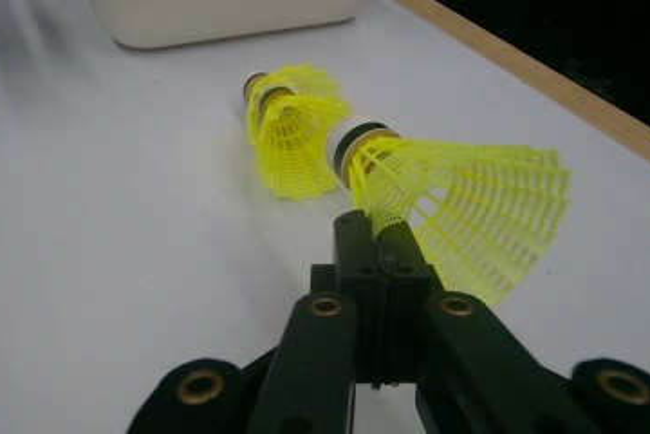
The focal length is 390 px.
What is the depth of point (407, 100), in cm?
32.1
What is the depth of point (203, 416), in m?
0.051
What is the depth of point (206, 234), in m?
0.213
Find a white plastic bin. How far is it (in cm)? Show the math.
Location: (224, 20)
Opposite edges: (103, 24), (327, 24)
Size in pixels = 327 − 103 = 224 px
Actual size ≈ 19.9 cm
Distance = focal length × actual size ÷ size in pixels = 390 × 19.9 ÷ 224 = 34.6 cm
